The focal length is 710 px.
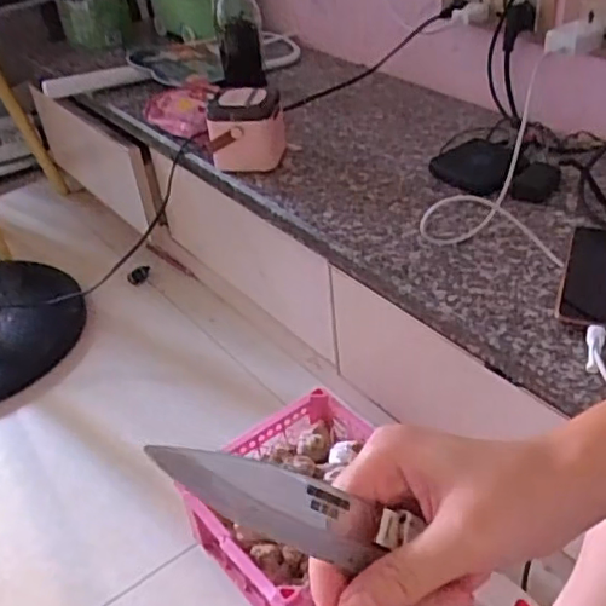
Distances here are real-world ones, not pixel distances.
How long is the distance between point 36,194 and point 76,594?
3.737 feet

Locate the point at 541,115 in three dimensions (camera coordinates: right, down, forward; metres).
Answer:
(0.318, -0.250, 0.941)

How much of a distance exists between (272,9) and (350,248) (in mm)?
893

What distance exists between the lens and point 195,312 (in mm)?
1283

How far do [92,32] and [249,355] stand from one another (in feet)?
2.693

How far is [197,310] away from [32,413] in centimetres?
33.8

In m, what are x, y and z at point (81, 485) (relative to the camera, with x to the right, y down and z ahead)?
(-0.302, 0.250, 0.970)

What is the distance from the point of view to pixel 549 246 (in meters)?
0.766

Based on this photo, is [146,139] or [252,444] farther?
[146,139]

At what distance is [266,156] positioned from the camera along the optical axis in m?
0.964

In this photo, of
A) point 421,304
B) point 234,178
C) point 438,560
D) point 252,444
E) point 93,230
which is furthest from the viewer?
point 93,230

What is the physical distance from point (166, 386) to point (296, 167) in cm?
41.0

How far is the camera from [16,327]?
1163 millimetres

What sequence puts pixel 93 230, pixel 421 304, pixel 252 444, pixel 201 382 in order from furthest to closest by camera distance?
pixel 93 230
pixel 201 382
pixel 252 444
pixel 421 304

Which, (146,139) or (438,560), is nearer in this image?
(438,560)

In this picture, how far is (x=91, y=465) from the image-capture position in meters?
0.993

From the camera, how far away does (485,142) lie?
95.6 cm

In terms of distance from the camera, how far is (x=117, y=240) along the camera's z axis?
1519 mm

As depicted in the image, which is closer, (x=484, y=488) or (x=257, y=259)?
(x=484, y=488)

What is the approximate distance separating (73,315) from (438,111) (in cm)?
69.7

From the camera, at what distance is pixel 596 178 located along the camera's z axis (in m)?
0.901

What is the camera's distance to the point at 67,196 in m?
1.735

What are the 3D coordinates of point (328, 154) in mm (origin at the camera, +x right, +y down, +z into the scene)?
(36, -210, 1006)
